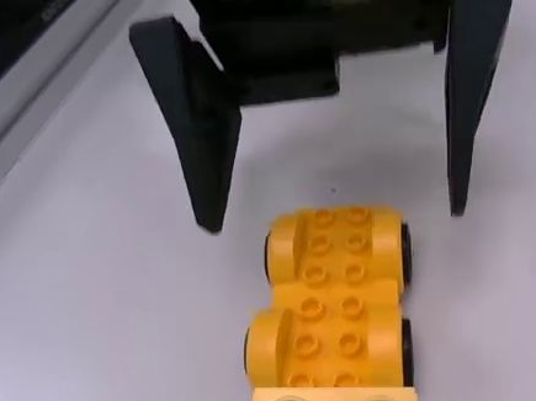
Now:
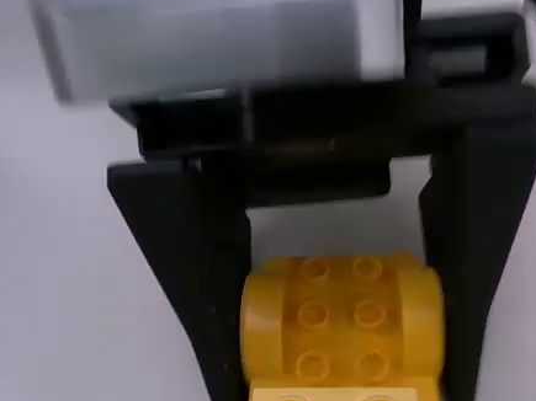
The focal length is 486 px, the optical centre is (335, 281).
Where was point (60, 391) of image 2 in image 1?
[201, 300]
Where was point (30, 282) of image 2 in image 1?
[183, 231]
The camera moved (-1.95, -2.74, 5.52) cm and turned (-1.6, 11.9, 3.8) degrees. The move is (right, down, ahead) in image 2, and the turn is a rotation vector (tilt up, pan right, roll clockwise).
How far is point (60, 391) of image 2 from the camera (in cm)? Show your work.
Match in image 1: (201, 300)
Lens distortion: small
Without the rotation = (201, 300) rotated by (1.6, -11.9, -3.8) degrees = (86, 301)
Shift in y = 301 - 391 = -90 px
Pixels from centre = 301 - 281 = 20 px
Depth = (focal length * move down - pixels from centre * move ahead) / shift = (486 * (-2.74) - 20 * 5.52) / (-90) = (-1331.64 - 110.4) / (-90) = -1442.04 / (-90) = 16.0 cm
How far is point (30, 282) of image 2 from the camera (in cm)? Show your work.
Match in image 1: (183, 231)
Lens distortion: small
Without the rotation = (183, 231) rotated by (1.6, -11.9, -3.8) degrees = (58, 227)
Shift in y = 227 - 282 = -55 px
Pixels from centre = 227 - 281 = -54 px
Depth = (focal length * move down - pixels from centre * move ahead) / shift = (486 * (-2.74) - (-54) * 5.52) / (-55) = (-1331.64 - (-298.08)) / (-55) = -1033.56 / (-55) = 18.8 cm
